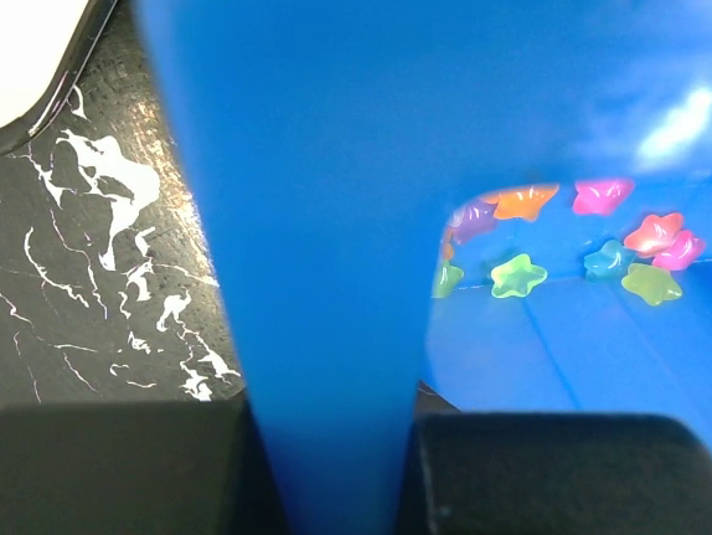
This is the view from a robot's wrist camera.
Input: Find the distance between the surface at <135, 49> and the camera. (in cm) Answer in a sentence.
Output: The surface at <135, 49> has a depth from the camera of 17.2 centimeters.
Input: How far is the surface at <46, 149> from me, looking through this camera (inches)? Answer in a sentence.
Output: In camera coordinates, the surface at <46, 149> has a depth of 7.1 inches.
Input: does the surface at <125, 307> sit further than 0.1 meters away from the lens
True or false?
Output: True
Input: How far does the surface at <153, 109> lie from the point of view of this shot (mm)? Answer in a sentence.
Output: Looking through the camera, the surface at <153, 109> is about 182 millimeters away.
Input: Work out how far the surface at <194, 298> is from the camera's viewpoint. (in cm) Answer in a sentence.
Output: The surface at <194, 298> is at a depth of 22.2 centimeters.
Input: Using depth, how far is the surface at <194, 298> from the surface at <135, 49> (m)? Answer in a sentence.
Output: The 3D distance between the surface at <194, 298> and the surface at <135, 49> comes to 0.106 meters.
